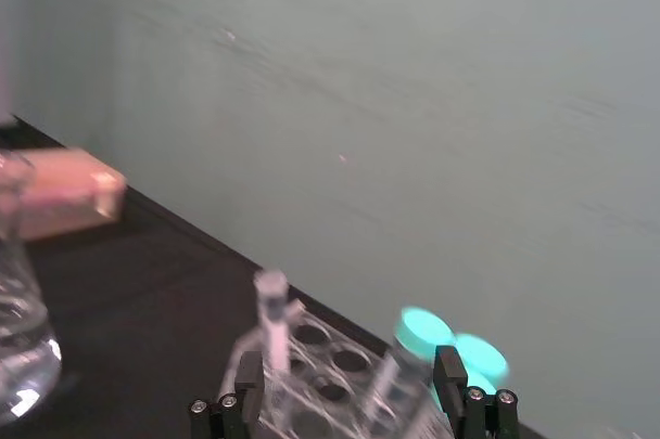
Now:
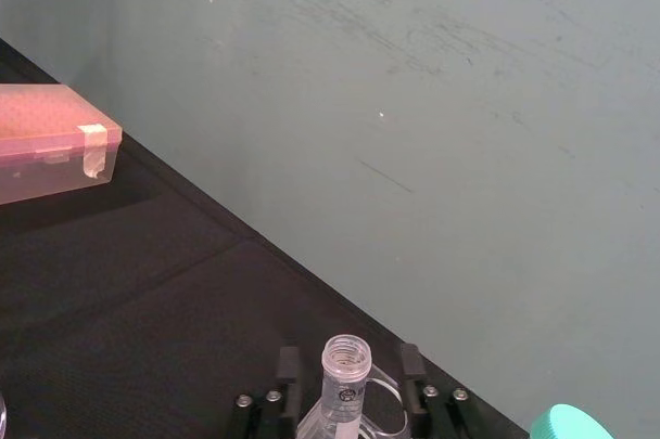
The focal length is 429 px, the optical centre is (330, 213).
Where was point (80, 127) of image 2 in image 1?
[95, 176]
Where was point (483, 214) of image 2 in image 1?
[434, 231]
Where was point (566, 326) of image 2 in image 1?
[517, 323]
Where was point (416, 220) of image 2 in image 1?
[380, 243]
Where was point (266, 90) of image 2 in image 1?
[243, 145]
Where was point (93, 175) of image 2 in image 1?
[105, 213]
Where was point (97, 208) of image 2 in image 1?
[108, 237]
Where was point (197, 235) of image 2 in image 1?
[186, 254]
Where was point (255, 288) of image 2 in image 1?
[233, 290]
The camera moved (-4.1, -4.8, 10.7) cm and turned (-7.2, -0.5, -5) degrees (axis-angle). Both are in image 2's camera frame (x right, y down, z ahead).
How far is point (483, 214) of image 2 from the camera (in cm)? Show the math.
Same point in image 1: (434, 231)
Lens distortion: small
With the camera's turn undone = (434, 231) rotated by (7.2, 0.5, 5) degrees = (438, 186)
Shift in x = 438 - 483 = -45 px
Pixels from centre = 438 - 330 = 108 px
Depth = (focal length · move right - pixels from centre · move ahead) / shift = (429 · (-4.1) - 108 · 10.7) / (-45) = (-1758.9 - 1155.6) / (-45) = -2914.5 / (-45) = 64.8 cm
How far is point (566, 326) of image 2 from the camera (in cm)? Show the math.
Same point in image 1: (517, 323)
Lens distortion: small
With the camera's turn undone = (517, 323) rotated by (7.2, 0.5, 5) degrees = (509, 283)
Shift in x = 509 - 566 = -57 px
Pixels from centre = 509 - 330 = 179 px
Depth = (focal length · move right - pixels from centre · move ahead) / shift = (429 · (-4.1) - 179 · 10.7) / (-57) = (-1758.9 - 1915.3) / (-57) = -3674.2 / (-57) = 64.5 cm
